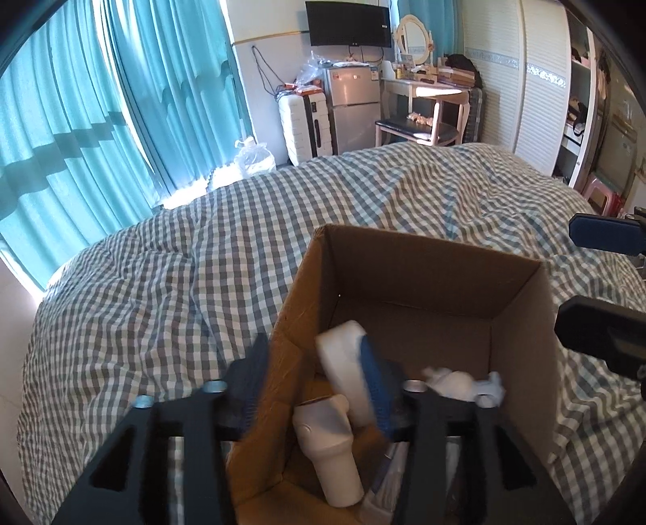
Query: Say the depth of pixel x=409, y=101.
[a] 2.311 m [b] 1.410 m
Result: [b]
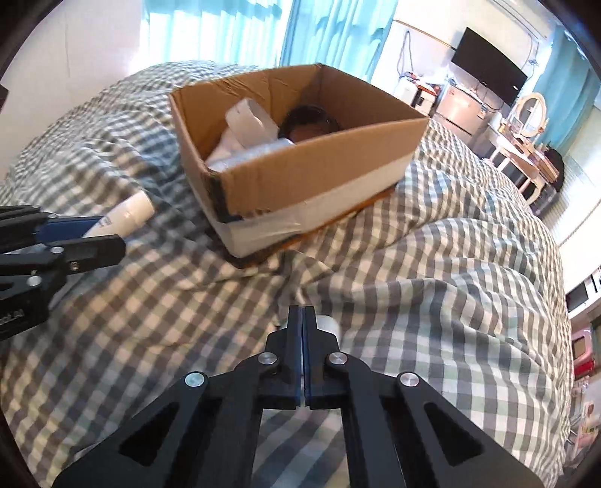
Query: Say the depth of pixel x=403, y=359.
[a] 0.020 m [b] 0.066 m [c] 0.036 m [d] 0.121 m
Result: [d]
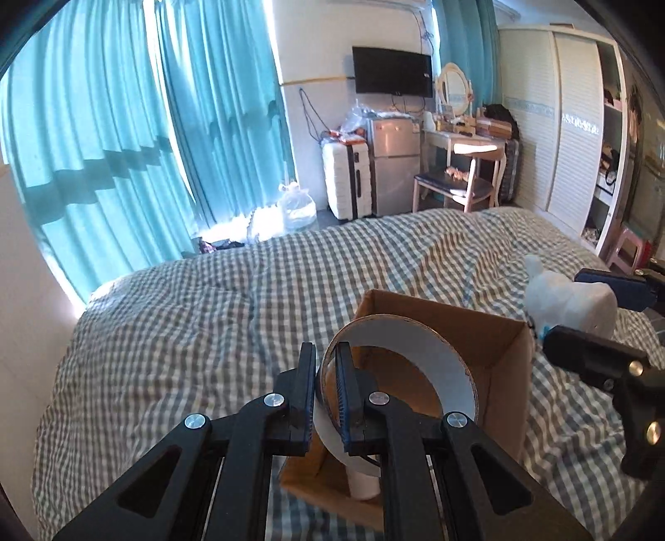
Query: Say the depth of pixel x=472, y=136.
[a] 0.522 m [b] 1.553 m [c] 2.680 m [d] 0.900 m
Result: [b]
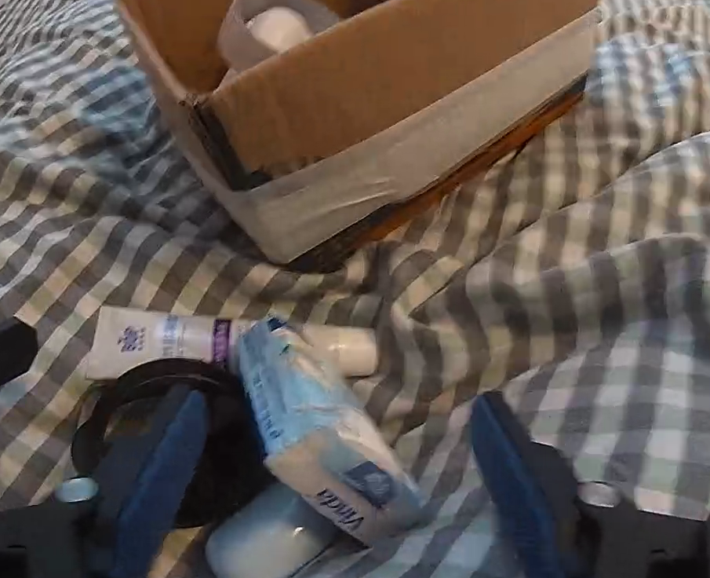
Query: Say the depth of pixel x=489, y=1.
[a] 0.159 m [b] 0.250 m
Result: [a]
